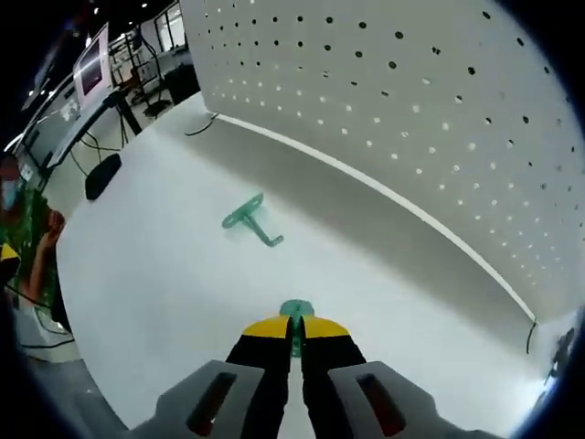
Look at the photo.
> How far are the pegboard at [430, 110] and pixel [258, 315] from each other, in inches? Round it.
8
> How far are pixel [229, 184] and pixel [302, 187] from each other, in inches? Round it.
3
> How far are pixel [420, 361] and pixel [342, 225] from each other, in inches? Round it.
6
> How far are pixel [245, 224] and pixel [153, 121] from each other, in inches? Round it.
112
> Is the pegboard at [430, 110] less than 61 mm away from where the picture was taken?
No
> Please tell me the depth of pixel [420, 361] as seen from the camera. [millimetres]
111
